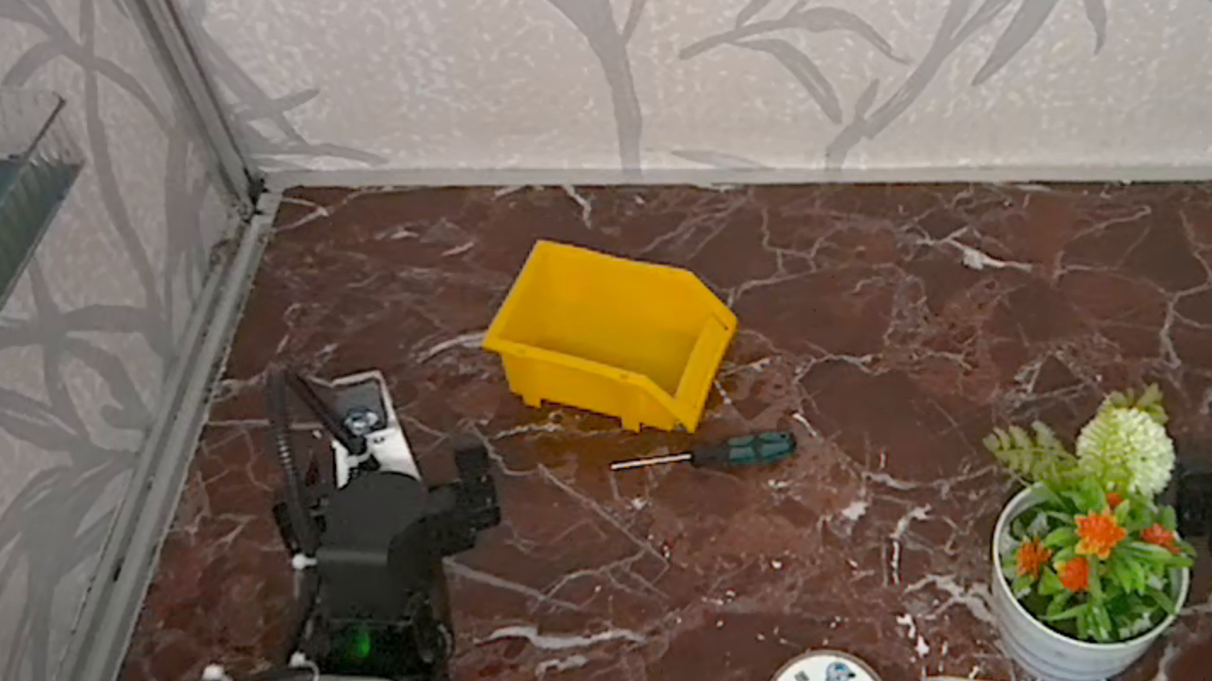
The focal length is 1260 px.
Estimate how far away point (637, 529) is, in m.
0.994
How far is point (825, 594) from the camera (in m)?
0.961
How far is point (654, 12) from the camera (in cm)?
113.5
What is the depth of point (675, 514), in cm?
100.4
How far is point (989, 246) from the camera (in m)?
1.183
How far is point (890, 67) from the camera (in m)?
1.187
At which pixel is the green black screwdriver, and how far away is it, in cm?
(748, 449), 101.9 cm
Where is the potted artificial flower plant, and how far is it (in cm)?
(1093, 572), 77.5 cm
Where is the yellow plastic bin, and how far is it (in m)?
(576, 330), 1.092 m
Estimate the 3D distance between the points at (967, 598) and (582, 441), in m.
0.339
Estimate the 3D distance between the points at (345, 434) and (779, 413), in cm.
40.0
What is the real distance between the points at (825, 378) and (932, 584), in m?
0.214
